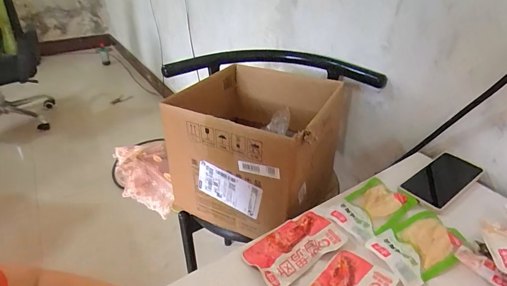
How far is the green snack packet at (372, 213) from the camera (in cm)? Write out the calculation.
Edges: (327, 215), (417, 201)
Real span: about 14.3 cm
Span in the image = sqrt((417 - 327)^2 + (215 - 201)^2) = 91 px
Focal length: about 320 px
Distance from the camera = focal length * real span / span in the image = 320 * 14.3 / 91 = 50.3 cm
